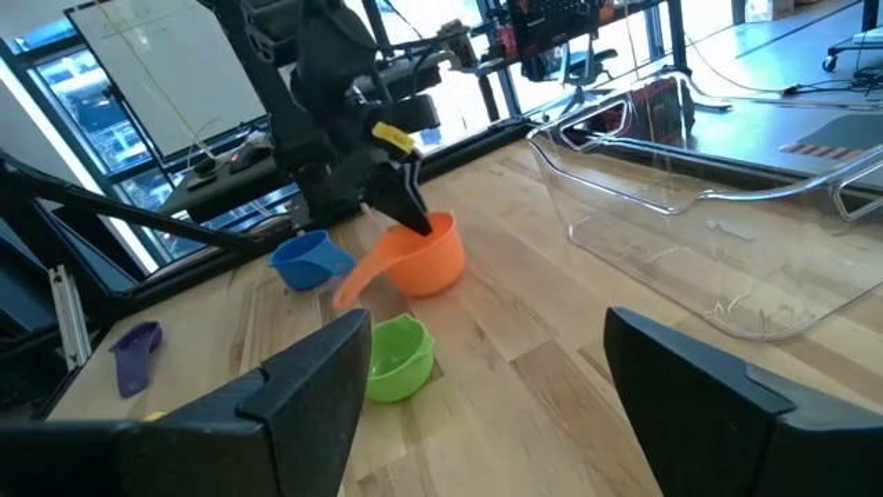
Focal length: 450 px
**does the green cup at pixel <403, 344> fall within 60 centimetres of gripper tips
True or false?**
True.

**What's the horizontal offset of the orange cup at pixel <421, 261> from the tool tip in this view in cm?**
Left by 3.7 centimetres.

**how far away is the orange cup at pixel <421, 261> from the camera in this shot
Answer in cm.**
41.8 centimetres.

